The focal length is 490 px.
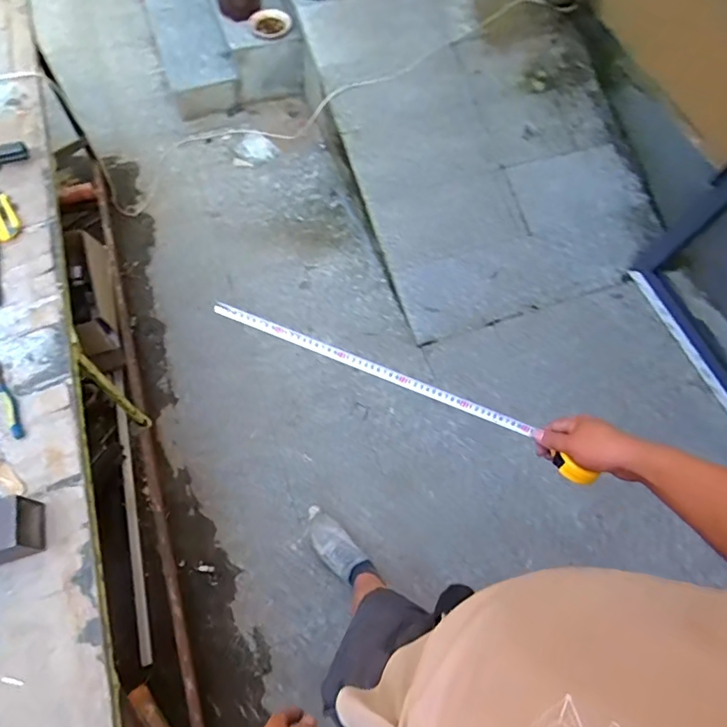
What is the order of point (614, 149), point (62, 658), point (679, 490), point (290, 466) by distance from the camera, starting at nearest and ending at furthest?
1. point (679, 490)
2. point (62, 658)
3. point (290, 466)
4. point (614, 149)

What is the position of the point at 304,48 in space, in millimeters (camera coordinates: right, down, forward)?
(-276, -1461, 2269)

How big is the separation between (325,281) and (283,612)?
114.0 centimetres

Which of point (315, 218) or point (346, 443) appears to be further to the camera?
point (315, 218)

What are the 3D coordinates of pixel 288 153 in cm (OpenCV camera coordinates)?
(-34.0, -95.4, 221.8)

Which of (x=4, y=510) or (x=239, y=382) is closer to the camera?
(x=4, y=510)

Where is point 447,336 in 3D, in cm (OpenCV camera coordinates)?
(30.4, -9.9, 178.2)

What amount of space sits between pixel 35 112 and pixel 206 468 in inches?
42.30

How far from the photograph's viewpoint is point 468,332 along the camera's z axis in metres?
1.798

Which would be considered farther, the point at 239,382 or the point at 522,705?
the point at 239,382

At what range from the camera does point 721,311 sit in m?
2.014

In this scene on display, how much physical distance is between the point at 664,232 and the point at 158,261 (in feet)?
6.933

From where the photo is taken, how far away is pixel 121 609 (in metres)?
1.299

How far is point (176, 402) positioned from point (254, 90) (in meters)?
1.560

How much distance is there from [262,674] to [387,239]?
150.0 cm

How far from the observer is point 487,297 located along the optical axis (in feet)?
6.173

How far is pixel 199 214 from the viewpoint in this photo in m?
1.975

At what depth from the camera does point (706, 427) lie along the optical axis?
1.750 metres

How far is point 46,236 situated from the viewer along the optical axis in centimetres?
104.8

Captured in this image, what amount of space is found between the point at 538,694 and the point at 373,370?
1.624ft

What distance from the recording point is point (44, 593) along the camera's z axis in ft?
2.468

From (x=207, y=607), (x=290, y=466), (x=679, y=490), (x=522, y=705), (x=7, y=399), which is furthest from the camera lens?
(x=290, y=466)

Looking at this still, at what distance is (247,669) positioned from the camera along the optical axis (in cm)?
130.0
